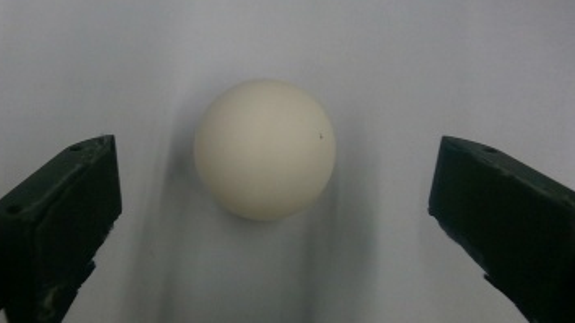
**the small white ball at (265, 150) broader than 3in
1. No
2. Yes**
1

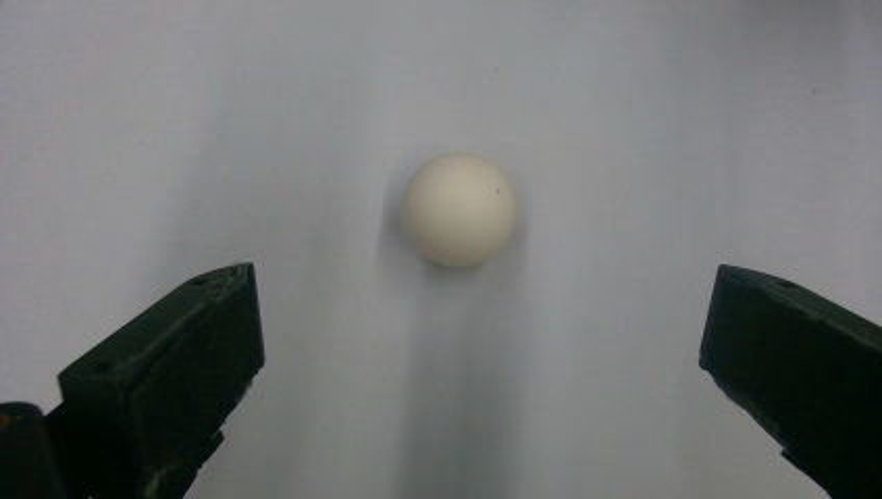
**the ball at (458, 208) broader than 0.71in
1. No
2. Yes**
2

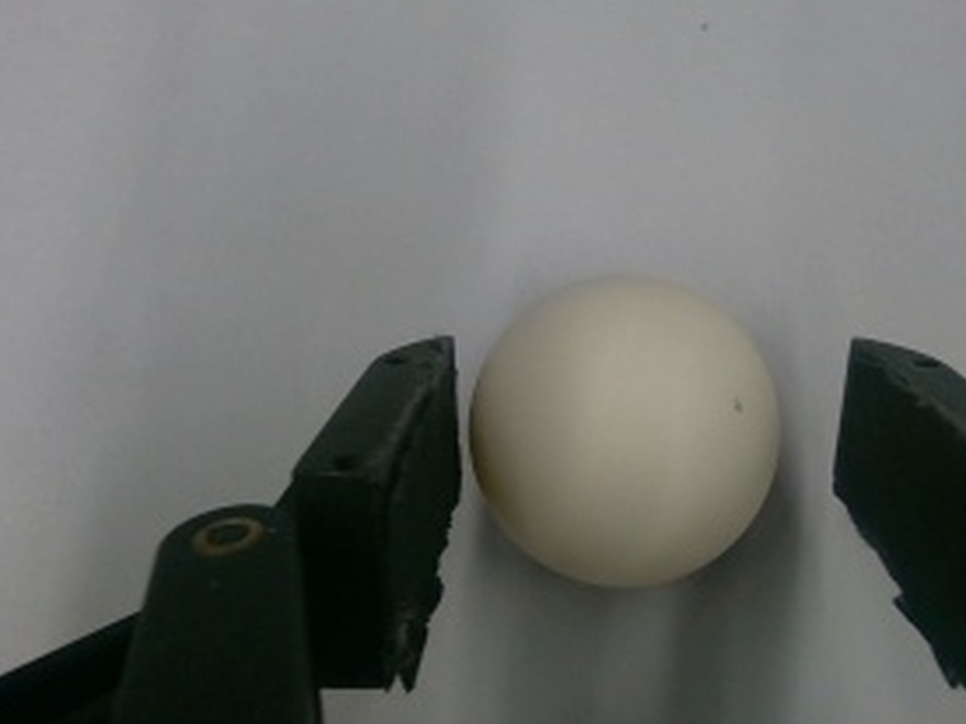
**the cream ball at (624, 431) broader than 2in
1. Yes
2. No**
2

